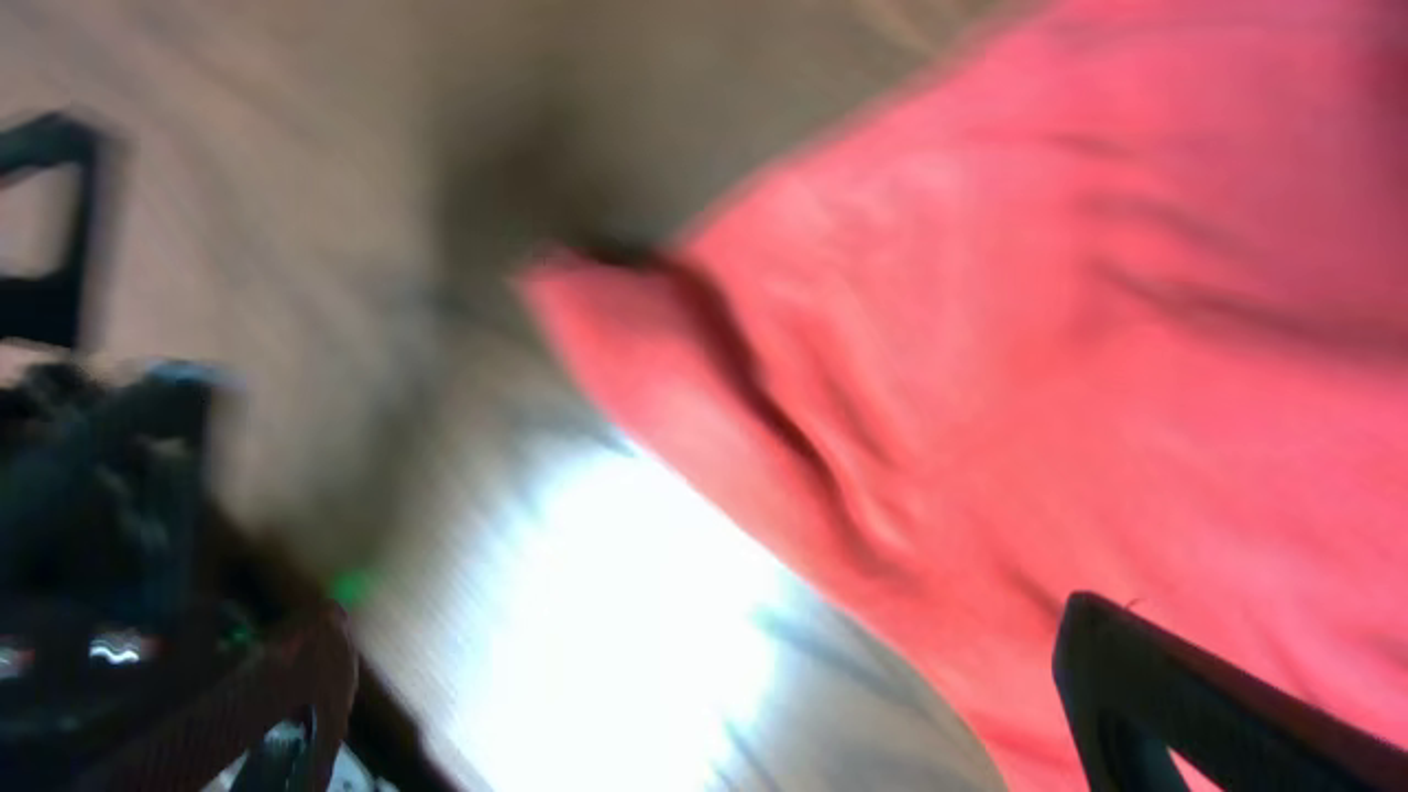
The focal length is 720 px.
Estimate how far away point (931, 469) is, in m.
0.274
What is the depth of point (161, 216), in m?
0.369
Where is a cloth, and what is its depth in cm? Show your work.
Position in the image: (1008, 353)
Edges: (965, 56), (965, 716)
Span in pixels = 716 - 56 = 660 px
Real span ~ 24.9 cm
Depth = focal length * real span / span in pixels = 720 * 24.9 / 660 = 27.2 cm
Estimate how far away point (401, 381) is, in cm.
33.8
